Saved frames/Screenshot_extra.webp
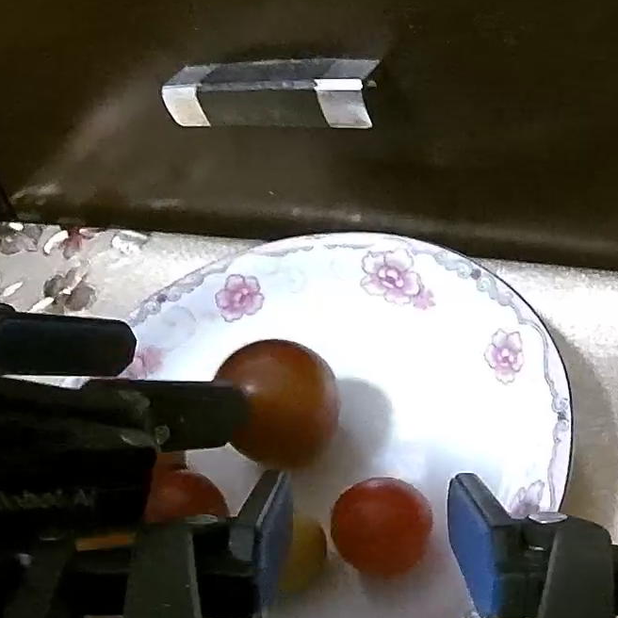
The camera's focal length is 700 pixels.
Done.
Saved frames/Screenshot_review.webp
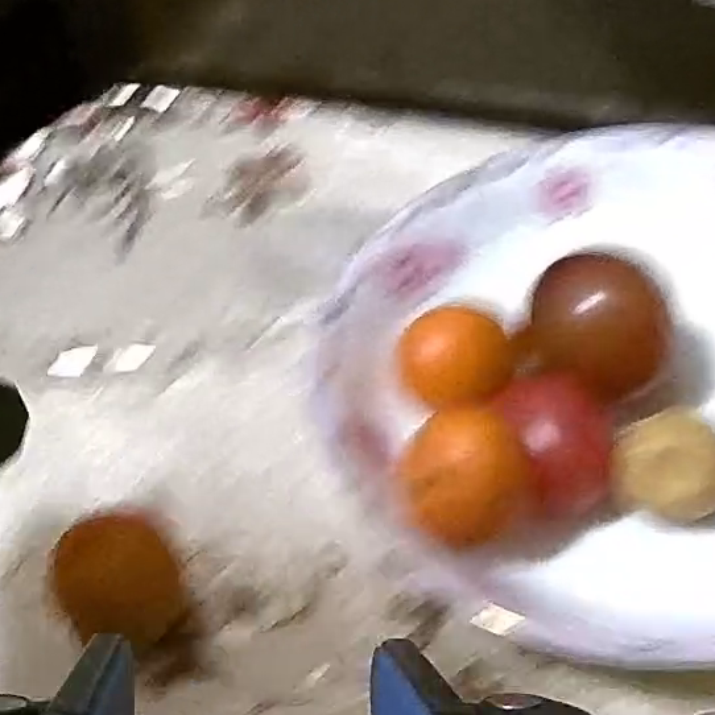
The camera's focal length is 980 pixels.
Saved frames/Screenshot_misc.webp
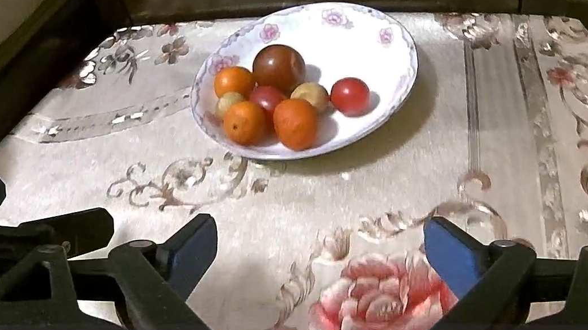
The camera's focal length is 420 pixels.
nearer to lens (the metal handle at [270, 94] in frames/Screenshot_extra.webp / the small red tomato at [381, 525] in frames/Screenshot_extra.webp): The small red tomato.
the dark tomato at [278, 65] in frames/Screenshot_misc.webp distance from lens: 32.1 cm.
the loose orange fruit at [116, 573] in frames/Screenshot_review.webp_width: 3.3 cm.
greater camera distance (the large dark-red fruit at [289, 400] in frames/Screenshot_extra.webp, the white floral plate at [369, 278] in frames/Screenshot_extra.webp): The white floral plate.
